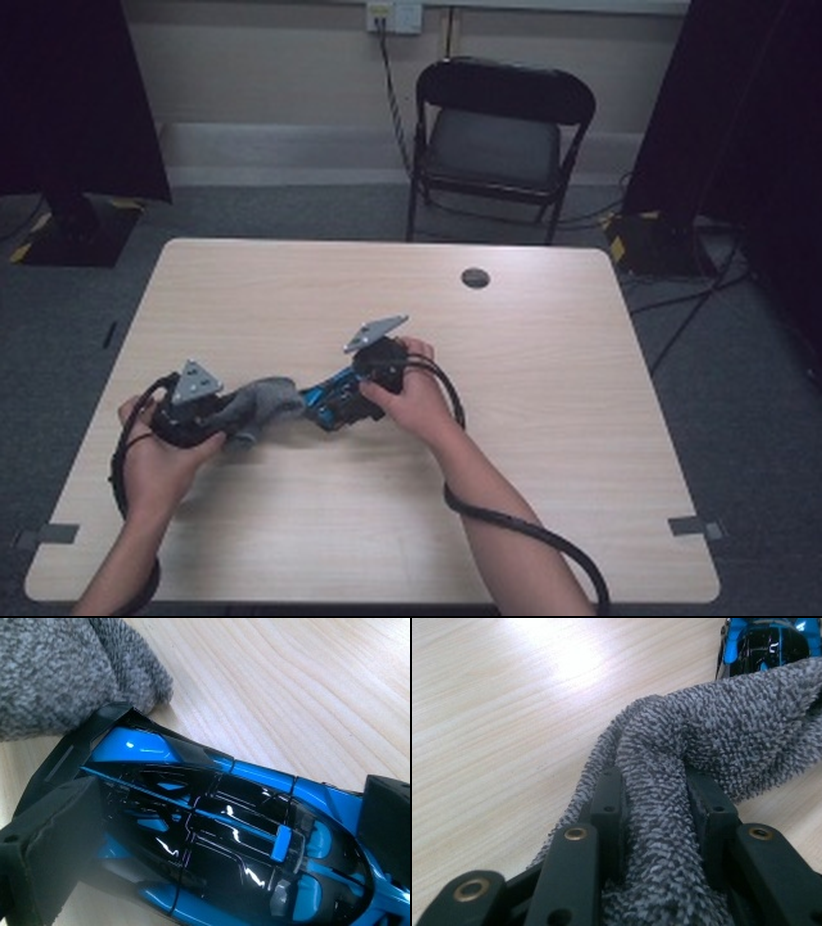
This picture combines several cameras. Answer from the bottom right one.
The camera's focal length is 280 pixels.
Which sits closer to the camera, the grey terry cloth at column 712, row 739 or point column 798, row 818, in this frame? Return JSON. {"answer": "grey terry cloth at column 712, row 739"}
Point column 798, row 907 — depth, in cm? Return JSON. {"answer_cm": 4.6}
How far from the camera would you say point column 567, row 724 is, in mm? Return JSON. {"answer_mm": 190}
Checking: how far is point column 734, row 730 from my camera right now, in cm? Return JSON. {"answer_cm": 9.4}
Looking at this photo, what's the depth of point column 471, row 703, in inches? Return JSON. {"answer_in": 8.1}
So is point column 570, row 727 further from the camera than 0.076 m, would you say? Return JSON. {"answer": true}
